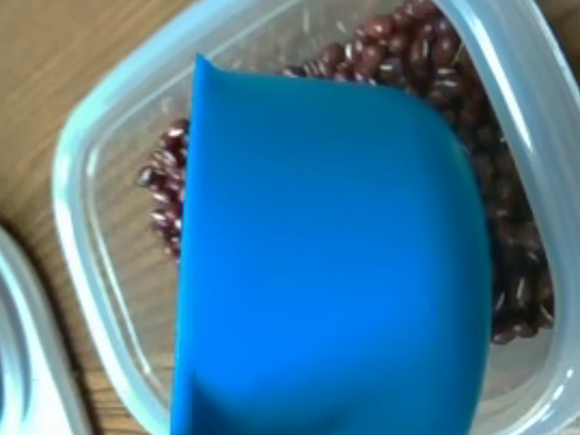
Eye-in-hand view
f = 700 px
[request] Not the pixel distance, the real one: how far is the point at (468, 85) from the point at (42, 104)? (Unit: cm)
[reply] I get 24.3cm.
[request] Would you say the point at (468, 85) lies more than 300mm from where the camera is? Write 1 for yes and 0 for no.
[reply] 0
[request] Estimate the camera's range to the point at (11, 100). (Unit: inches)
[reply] That's 14.4in.
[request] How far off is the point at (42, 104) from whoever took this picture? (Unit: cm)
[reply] Maybe 34.8cm.
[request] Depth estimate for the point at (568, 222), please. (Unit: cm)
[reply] 12.6cm.
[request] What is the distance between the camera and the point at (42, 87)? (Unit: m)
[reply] Roughly 0.345m from the viewpoint.
